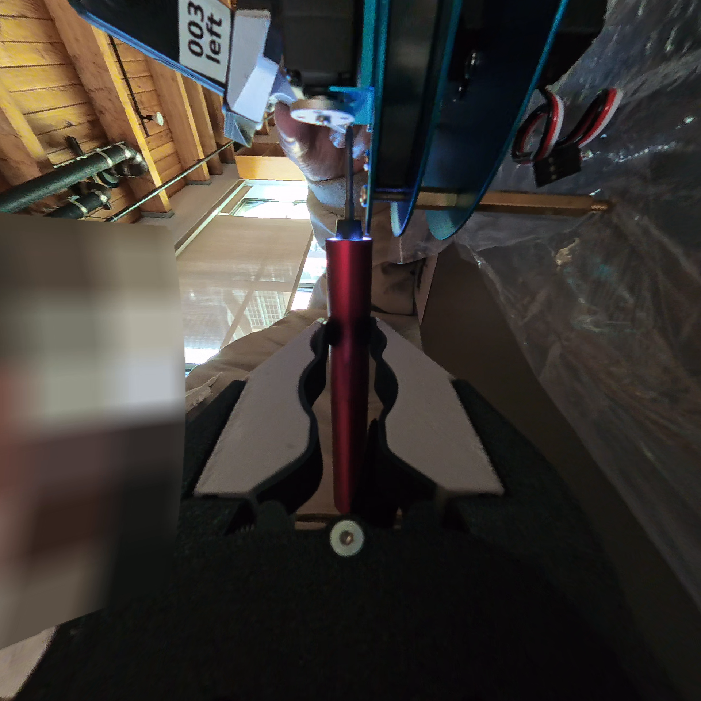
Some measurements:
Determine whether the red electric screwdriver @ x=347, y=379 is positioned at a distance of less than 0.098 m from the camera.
No
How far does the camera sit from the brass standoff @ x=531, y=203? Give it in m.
Roughly 0.097 m
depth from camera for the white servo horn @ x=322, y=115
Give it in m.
Roughly 0.092 m
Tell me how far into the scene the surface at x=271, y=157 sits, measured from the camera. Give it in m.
Roughly 4.336 m
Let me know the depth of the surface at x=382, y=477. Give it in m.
Roughly 0.076 m
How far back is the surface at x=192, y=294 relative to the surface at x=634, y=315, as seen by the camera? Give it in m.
Roughly 2.541 m
